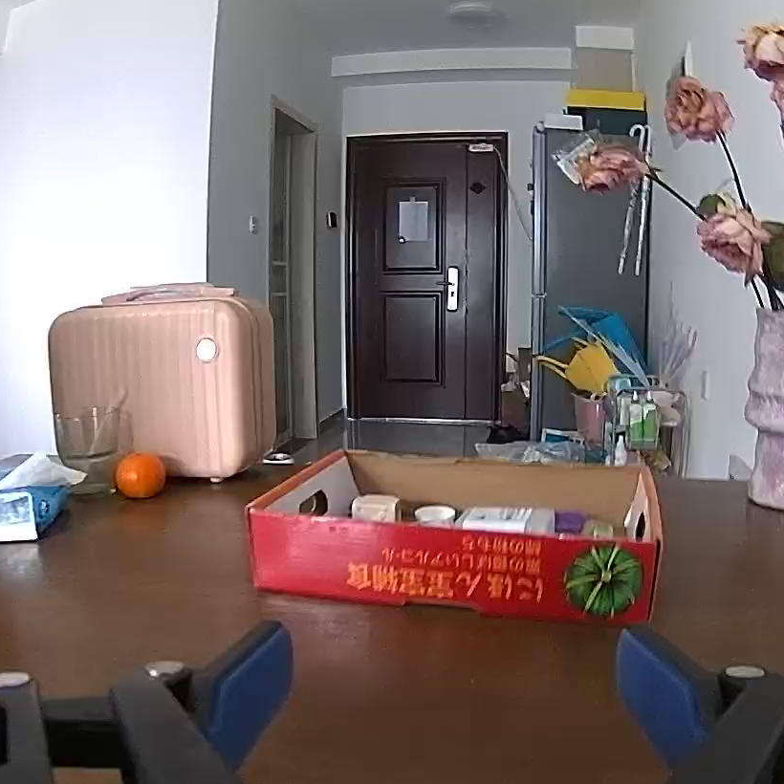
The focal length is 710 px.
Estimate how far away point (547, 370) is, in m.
3.40
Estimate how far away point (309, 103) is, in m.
4.10
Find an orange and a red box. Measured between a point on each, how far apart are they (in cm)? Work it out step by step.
Orange: at (139, 473), depth ~ 80.6 cm
Red box: at (309, 547), depth ~ 55.2 cm
Offset in the image plane ~ 27.7 cm
Depth offset = 80.6 - 55.2 = 25.4 cm
Distance = sqrt(offset in the image plane**2 + depth offset**2) = sqrt(27.7**2 + 25.4**2) = 37.6 cm
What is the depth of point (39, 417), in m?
3.17
